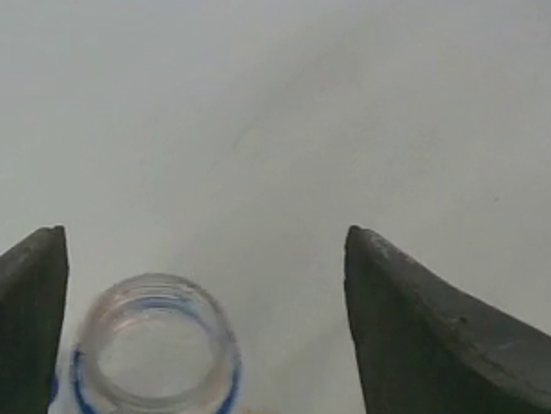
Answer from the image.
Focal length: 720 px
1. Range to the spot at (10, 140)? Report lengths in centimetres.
It's 44.7 cm away.
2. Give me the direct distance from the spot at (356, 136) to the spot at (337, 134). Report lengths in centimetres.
Close to 1.2 cm.
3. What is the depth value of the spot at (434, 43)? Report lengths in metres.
Maybe 0.549 m.
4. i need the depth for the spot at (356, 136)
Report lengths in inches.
19.0 in from the camera.
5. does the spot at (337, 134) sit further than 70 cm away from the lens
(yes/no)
no
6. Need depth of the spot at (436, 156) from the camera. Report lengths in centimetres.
48.0 cm or so.
